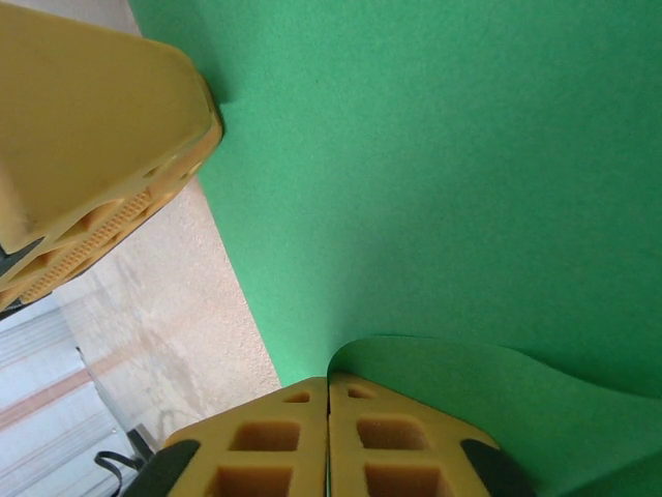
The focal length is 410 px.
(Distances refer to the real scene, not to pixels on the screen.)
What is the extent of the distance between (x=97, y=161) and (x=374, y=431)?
6.4cm

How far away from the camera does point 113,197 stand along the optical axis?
6.5cm

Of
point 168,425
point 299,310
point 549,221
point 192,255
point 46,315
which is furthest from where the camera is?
point 46,315

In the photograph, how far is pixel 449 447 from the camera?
0.201ft

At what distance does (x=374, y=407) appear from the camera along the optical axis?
7.5 centimetres

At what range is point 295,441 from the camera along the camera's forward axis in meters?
0.071

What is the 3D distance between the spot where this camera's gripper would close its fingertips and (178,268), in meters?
0.075

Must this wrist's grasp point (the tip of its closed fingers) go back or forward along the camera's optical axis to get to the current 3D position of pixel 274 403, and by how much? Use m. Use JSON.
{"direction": "back", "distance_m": 0.017}

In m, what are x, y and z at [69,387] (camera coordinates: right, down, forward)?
(-0.394, 0.215, 0.614)

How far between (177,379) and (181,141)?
0.561ft

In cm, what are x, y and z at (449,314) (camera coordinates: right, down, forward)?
(1.8, 1.0, 6.2)

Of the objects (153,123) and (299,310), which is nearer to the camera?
(153,123)

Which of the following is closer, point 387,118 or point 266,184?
point 387,118

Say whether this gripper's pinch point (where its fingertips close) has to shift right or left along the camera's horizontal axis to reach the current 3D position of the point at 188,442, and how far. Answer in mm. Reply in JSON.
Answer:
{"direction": "left", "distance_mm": 23}

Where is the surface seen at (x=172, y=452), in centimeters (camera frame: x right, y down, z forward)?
(-2.3, 3.1, 6.0)

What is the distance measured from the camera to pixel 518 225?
0.160 ft

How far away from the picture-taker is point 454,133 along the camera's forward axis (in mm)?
49

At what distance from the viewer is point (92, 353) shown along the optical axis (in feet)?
1.554

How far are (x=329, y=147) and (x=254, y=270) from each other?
0.044 meters

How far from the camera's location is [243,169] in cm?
8.6

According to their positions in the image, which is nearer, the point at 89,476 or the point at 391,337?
the point at 391,337

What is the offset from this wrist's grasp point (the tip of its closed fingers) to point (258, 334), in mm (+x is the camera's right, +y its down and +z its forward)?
(-21, -9, 21)

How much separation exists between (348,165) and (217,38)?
0.037 metres

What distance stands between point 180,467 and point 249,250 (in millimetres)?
50

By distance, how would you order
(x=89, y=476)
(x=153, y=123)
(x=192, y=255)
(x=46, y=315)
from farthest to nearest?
1. (x=89, y=476)
2. (x=46, y=315)
3. (x=192, y=255)
4. (x=153, y=123)

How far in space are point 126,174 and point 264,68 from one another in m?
0.029

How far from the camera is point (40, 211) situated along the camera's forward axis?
0.054 meters
